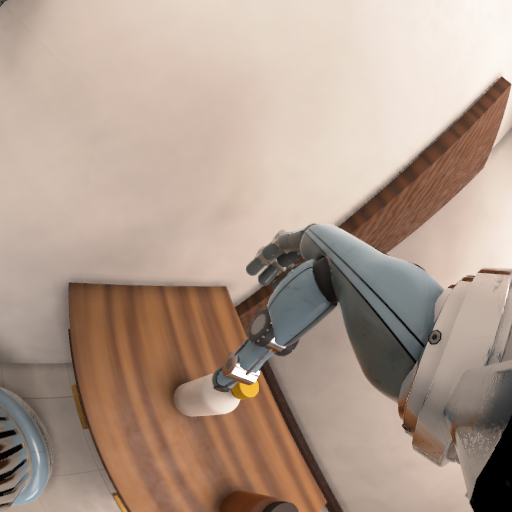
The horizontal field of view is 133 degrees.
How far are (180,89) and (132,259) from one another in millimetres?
283

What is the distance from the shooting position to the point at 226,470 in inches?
10.61

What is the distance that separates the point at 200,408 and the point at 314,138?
426 mm

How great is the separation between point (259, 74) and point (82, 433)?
126.2 cm

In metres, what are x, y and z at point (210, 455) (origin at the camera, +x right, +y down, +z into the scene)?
(-0.083, 0.362, 0.278)

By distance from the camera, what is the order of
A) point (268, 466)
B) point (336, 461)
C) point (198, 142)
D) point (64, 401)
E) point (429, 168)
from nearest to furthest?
point (198, 142) < point (268, 466) < point (429, 168) < point (64, 401) < point (336, 461)

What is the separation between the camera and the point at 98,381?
0.248 m

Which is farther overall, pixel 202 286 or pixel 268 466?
pixel 202 286

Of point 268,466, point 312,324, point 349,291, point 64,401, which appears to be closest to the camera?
point 349,291

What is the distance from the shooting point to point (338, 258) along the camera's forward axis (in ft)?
0.314

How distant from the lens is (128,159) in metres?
0.198

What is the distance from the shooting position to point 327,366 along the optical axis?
1.156 metres

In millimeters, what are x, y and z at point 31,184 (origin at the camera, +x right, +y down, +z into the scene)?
(-253, -81, 146)

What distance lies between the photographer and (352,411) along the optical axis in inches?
39.17

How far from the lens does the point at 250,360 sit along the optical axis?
0.122 m

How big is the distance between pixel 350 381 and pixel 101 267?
1.296 metres

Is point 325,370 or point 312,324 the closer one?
point 312,324

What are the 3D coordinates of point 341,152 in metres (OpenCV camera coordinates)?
(0.143, -0.174, 0.323)

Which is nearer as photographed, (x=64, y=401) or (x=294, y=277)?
(x=294, y=277)

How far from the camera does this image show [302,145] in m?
0.284

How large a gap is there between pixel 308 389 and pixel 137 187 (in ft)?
4.728

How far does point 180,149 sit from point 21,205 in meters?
0.219

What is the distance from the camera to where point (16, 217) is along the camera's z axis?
0.517 ft
